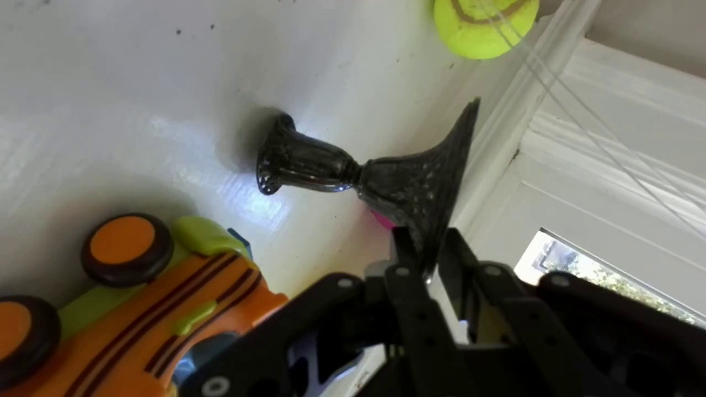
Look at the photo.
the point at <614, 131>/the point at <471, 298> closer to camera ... the point at <471, 298>
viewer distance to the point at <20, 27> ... 10.2 centimetres
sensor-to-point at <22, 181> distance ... 12.0 centimetres
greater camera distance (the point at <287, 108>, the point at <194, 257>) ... the point at <287, 108>
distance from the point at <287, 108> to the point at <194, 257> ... 8.7 centimetres
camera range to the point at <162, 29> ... 13.1 centimetres
